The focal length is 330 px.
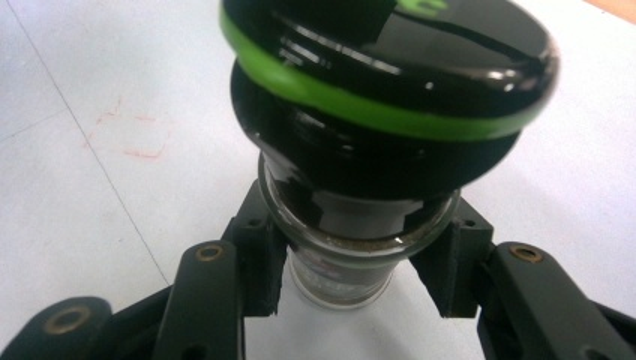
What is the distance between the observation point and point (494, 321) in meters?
0.066

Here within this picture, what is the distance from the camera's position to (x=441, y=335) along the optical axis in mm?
121

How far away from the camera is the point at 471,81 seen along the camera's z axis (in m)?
0.044

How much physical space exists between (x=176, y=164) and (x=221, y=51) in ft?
0.266

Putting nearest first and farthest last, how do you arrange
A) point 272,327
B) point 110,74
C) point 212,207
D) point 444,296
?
point 444,296 → point 272,327 → point 212,207 → point 110,74

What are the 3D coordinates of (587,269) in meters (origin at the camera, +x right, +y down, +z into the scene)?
(0.109, 0.036, 0.131)

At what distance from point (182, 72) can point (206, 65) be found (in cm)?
1.5

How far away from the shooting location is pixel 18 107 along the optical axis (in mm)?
180

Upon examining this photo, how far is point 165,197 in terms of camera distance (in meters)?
0.152

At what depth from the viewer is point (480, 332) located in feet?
0.232

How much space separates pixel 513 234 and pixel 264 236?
0.117 meters

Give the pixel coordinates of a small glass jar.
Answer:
[353,281]

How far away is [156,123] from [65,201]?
0.056m

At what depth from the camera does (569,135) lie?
163mm

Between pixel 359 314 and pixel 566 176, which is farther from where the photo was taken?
pixel 566 176

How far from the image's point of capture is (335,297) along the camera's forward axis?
0.096 metres

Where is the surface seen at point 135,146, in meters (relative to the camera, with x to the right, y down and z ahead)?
(-0.093, -0.017, 0.166)

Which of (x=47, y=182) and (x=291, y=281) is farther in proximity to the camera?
(x=47, y=182)
